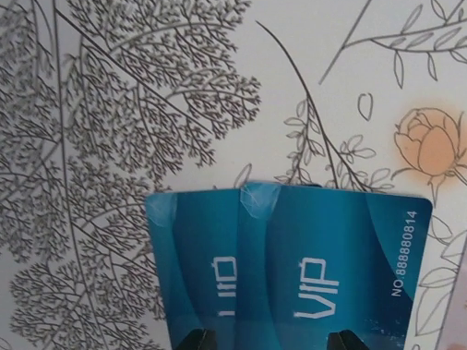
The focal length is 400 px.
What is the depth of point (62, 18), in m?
0.107
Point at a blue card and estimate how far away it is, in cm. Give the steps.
Position in the image: (330, 247)
Edges: (237, 299), (409, 316)
Size in pixels = √((409 - 237)² + (316 - 299)²) = 173 px
Actual size ≈ 5.3 cm
Depth = focal length × actual size / size in pixels = 400 × 5.3 / 173 = 12.3 cm
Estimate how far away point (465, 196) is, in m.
0.110
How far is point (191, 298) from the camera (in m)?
0.128
